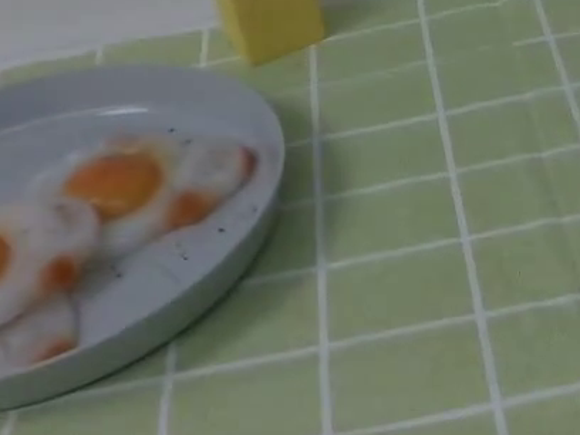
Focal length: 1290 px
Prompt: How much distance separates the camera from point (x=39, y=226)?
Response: 17.6 inches

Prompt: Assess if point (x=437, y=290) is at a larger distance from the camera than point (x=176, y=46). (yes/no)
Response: No

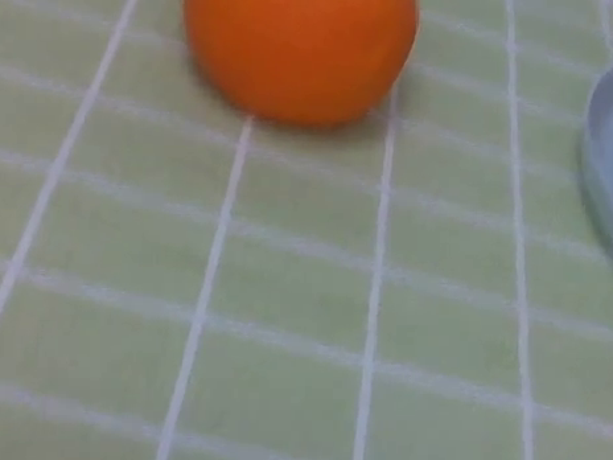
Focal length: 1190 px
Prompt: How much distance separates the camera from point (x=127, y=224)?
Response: 13.3 inches

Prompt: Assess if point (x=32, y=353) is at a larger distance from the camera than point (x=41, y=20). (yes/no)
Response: No

